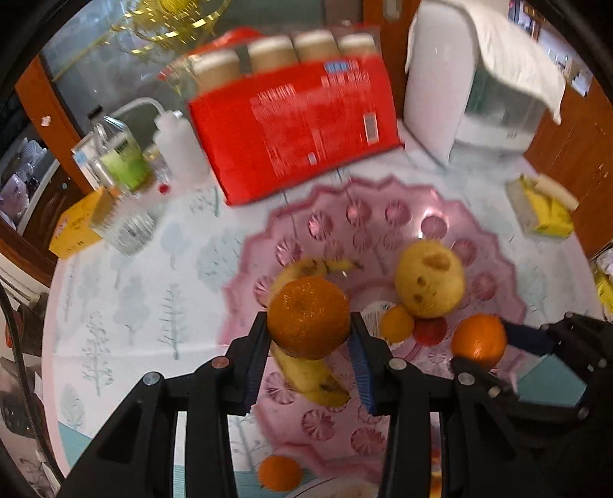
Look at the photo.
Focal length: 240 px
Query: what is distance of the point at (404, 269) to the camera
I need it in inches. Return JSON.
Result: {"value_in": 7.4}
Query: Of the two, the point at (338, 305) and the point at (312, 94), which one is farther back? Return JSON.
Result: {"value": "point at (312, 94)"}
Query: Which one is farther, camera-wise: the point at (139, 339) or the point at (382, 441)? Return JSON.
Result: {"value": "point at (139, 339)"}
